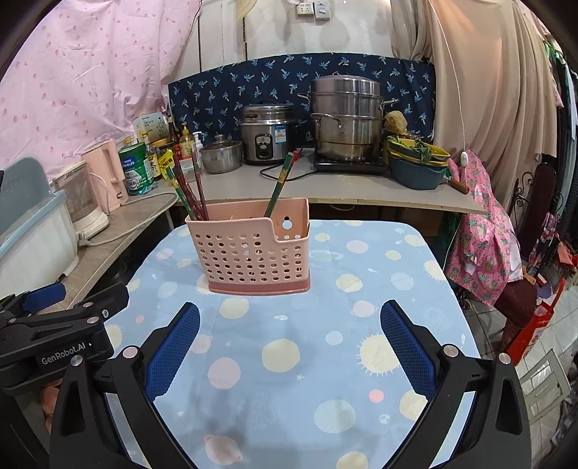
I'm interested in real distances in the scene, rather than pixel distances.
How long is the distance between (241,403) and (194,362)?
95mm

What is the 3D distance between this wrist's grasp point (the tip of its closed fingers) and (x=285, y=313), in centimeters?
22.7

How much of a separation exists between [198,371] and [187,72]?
1.471m

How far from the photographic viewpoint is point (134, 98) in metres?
0.730

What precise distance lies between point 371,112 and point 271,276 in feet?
2.205

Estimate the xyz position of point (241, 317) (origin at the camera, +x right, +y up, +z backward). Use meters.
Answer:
(-0.079, -0.121, -0.340)

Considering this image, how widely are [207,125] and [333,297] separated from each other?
3.920ft

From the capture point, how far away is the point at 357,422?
19.3 centimetres

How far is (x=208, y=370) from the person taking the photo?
10.30 inches

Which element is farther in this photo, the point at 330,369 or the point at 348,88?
the point at 348,88

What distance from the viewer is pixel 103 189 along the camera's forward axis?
1.794ft

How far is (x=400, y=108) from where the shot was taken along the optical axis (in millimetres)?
859

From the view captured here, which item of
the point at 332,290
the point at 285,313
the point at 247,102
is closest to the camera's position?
the point at 285,313

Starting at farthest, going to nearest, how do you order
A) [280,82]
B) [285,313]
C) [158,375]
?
[280,82] > [285,313] > [158,375]

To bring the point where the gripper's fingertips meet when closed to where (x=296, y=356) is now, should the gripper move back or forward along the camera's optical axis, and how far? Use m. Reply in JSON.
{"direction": "forward", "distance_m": 0.151}

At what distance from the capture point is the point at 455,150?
0.828 meters

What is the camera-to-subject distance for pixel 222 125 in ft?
3.588

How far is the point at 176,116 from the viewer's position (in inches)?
41.35

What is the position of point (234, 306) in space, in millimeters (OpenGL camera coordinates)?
(-94, -108, -359)

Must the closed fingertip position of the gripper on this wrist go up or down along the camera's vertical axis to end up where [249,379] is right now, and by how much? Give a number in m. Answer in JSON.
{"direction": "down", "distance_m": 0.145}

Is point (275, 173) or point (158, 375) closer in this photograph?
point (158, 375)

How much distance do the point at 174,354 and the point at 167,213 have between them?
0.735 m

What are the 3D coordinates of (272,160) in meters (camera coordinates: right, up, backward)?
(-0.074, 0.340, -0.882)

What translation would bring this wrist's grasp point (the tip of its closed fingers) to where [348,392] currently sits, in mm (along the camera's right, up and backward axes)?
(71, -152, -100)

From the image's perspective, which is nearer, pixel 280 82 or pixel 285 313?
pixel 285 313

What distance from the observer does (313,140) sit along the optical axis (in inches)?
43.04

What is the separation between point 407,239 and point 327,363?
0.366 metres
